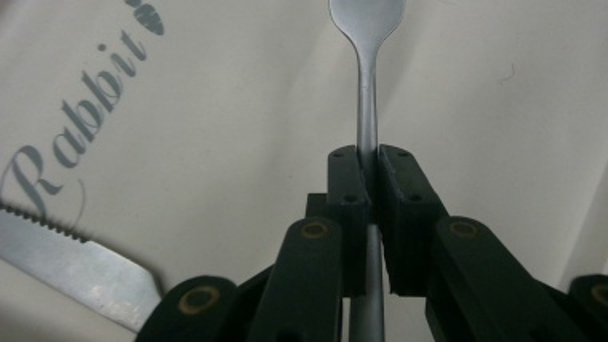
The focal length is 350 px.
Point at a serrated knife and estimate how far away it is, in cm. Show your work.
Position in the image: (72, 259)
Edges: (61, 292), (86, 242)
Size in the image = sqrt((86 - 61)^2 + (292 - 242)^2) = 56 px
Physical size ≈ 1.9 cm
Depth = focal length * physical size / size in the image = 350 * 1.9 / 56 = 11.9 cm
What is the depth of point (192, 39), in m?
0.142
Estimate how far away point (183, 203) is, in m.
0.135
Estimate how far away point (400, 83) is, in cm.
15.2
